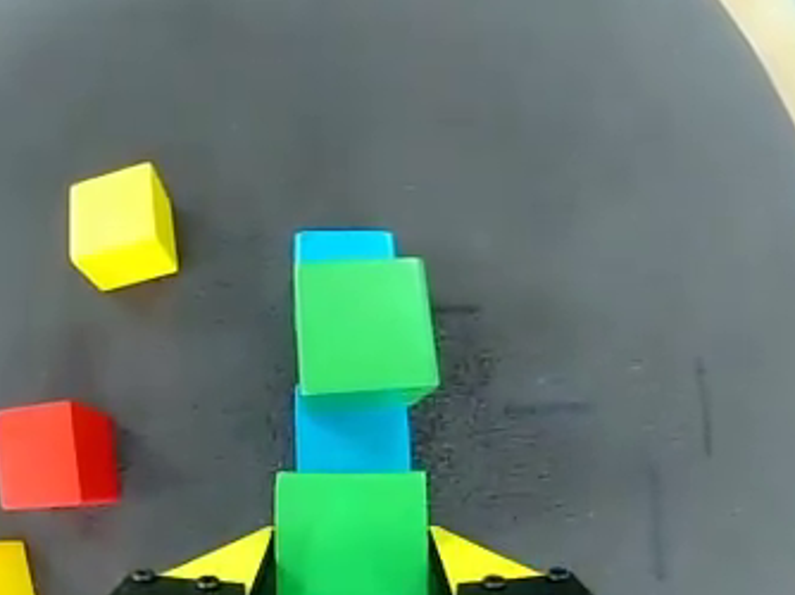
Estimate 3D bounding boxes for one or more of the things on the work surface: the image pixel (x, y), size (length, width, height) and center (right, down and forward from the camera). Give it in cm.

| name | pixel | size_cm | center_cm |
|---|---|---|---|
| yellow cube | [120, 222] | [3.4, 3.4, 2.8] | [-9.0, -2.3, 15.3] |

